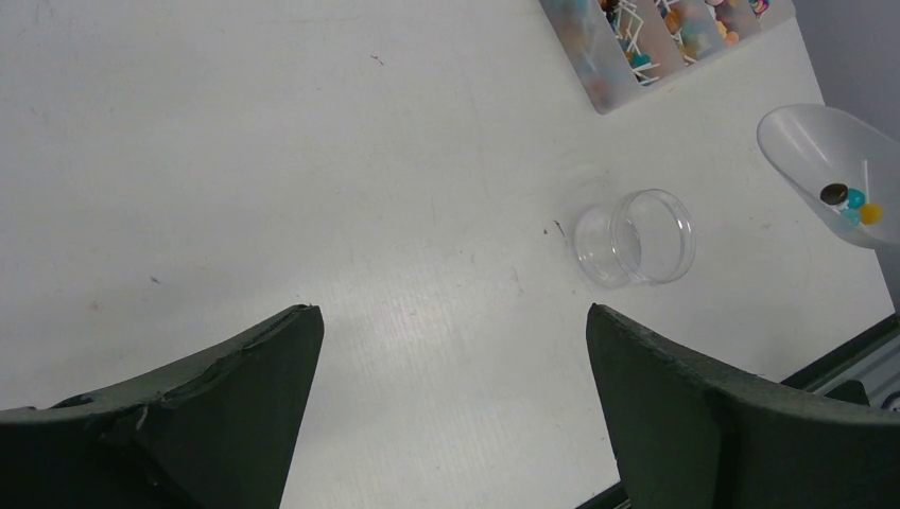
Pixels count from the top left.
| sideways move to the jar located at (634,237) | Right 175 millimeters |
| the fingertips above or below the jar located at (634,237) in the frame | Below |
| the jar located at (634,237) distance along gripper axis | 227 millimeters |
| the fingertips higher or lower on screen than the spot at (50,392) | Higher |
